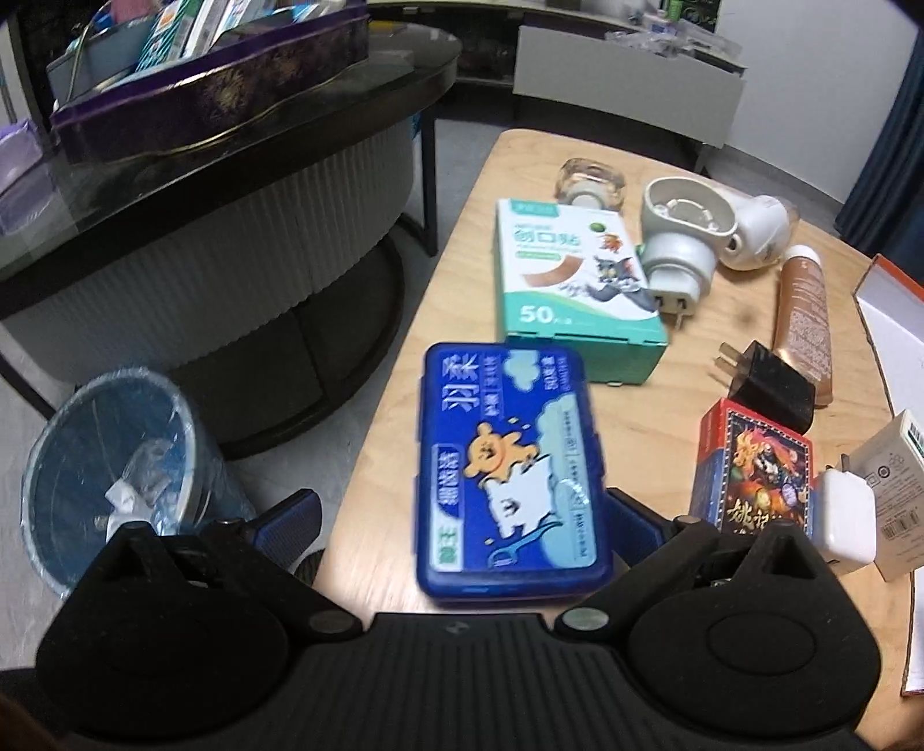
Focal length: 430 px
Compared with the blue case at (x=511, y=496), the white plug-in housing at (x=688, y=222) sits to the right in the photo.
Given the location of the adhesive bandage box at (x=572, y=285), the move that brings the blue case at (x=511, y=496) there in camera terms is 33mm to the right, 77mm up and 52mm forward.
The vertical direction in the picture that takes the white plug-in housing to the blue case at (x=511, y=496) is down.
